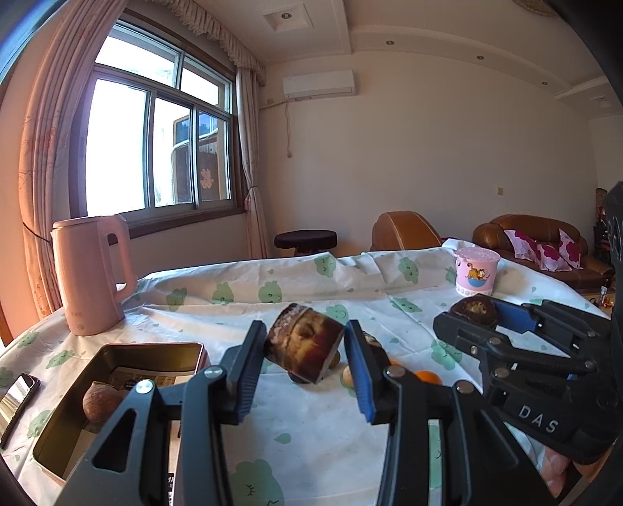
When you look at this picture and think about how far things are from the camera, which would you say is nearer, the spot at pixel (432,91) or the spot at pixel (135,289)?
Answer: the spot at pixel (135,289)
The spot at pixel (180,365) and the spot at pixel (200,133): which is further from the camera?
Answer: the spot at pixel (200,133)
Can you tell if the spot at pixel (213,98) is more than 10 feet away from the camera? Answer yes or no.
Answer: no
